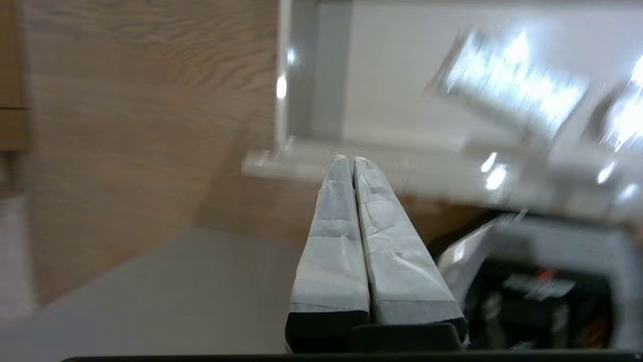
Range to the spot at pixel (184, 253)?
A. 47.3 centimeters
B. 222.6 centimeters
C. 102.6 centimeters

C. 102.6 centimeters

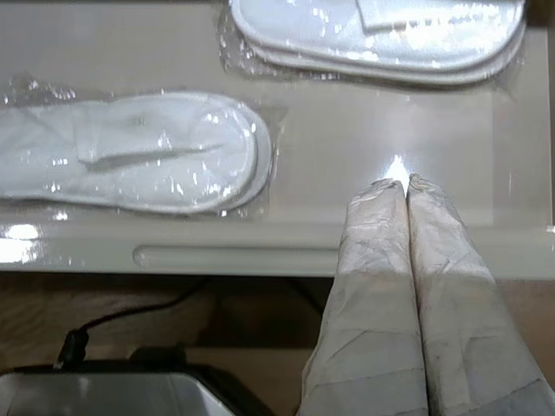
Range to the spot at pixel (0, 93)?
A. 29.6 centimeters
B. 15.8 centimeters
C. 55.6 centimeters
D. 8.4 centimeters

C. 55.6 centimeters

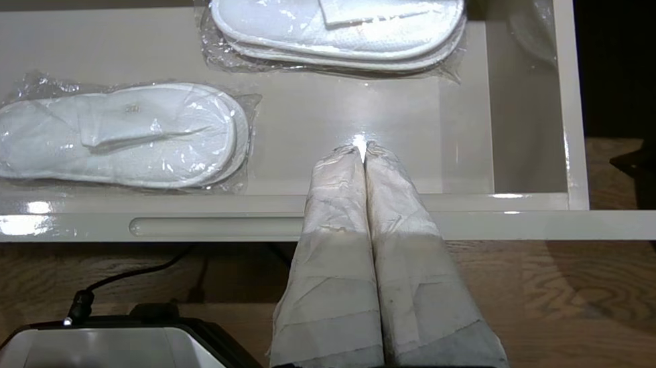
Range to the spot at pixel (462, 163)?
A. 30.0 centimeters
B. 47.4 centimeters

B. 47.4 centimeters

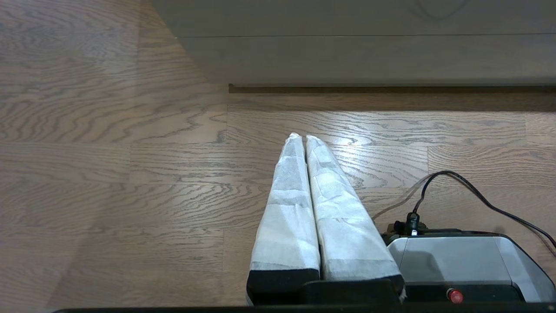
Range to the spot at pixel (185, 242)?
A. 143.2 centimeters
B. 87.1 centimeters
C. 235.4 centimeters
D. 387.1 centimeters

B. 87.1 centimeters

